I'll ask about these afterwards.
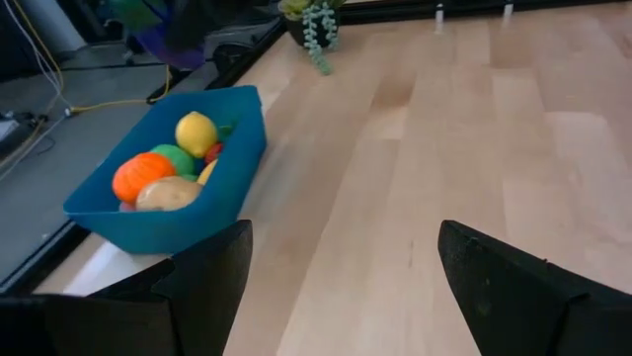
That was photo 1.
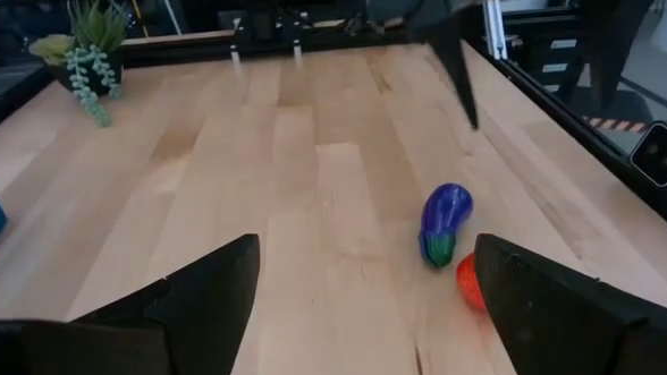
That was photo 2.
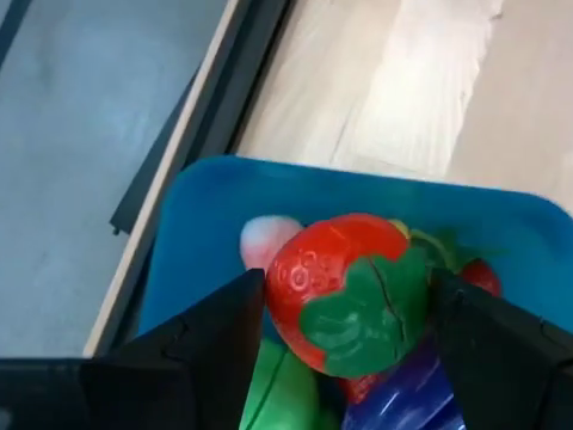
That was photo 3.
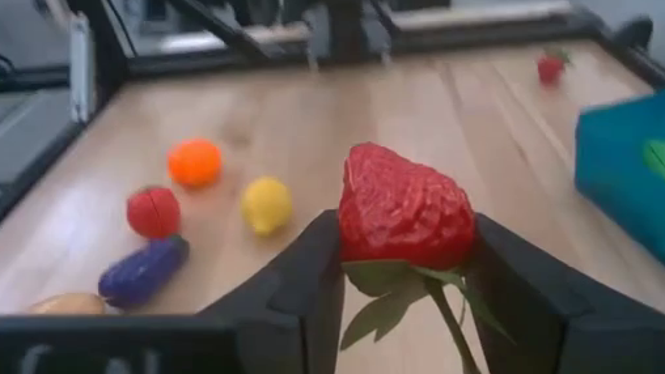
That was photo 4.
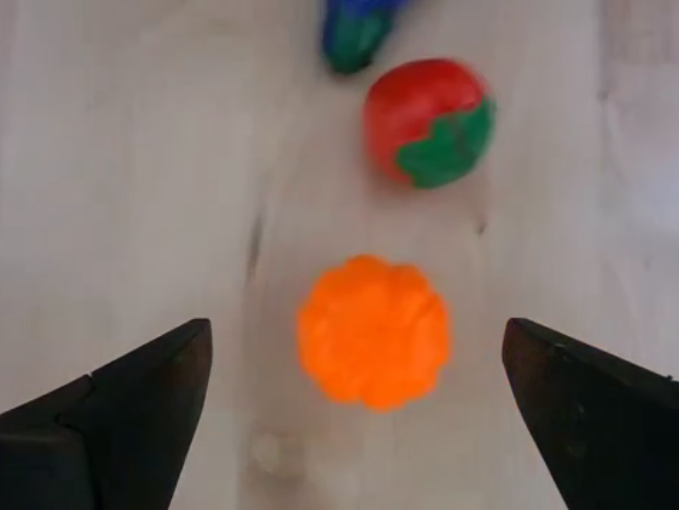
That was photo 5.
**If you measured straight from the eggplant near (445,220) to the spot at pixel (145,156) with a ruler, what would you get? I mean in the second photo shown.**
33.2 cm

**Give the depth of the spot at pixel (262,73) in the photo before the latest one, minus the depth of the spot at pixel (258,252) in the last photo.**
47.5 cm

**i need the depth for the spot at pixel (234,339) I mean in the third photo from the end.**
7.7 cm

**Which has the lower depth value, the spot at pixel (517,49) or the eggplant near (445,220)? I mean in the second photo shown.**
The eggplant near (445,220)

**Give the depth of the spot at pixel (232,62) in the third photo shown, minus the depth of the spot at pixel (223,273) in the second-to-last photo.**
-16.3 cm

